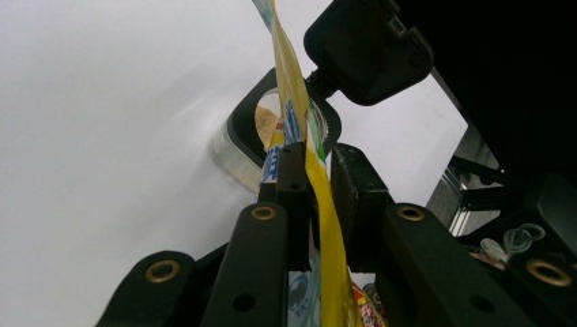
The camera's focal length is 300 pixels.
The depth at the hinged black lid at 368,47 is 18.9 cm.
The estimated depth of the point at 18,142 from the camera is 20.7 cm.
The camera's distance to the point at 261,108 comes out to 21.5 cm.
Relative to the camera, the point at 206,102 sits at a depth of 27.3 cm.
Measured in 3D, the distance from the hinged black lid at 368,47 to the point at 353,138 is 16.2 cm.
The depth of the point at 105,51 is 24.2 cm.
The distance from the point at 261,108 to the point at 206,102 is 8.3 cm.
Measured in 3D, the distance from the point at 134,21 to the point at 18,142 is 13.3 cm.
